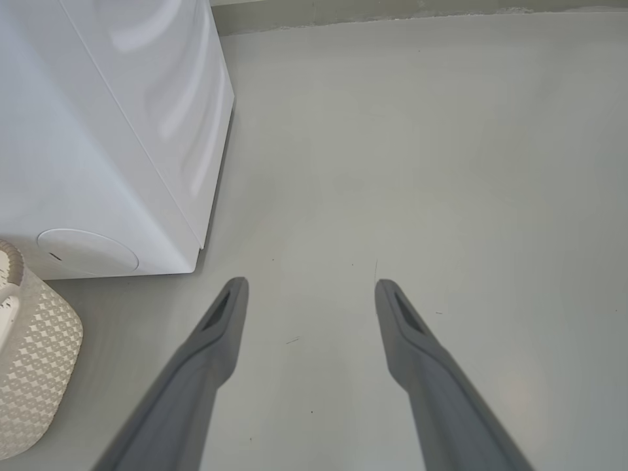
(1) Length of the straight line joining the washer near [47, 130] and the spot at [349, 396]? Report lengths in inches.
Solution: Just about 12.5 inches.
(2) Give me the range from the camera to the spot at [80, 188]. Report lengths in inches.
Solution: Roughly 9.7 inches.
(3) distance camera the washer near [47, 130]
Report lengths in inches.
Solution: Roughly 8.0 inches from the viewpoint.
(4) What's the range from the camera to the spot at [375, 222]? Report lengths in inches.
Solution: That's 16.0 inches.
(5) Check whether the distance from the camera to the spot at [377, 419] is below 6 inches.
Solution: No.
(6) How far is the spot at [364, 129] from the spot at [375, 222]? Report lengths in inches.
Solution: approx 7.1 inches
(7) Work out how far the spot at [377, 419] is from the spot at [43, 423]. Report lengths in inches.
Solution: About 12.3 inches apart.
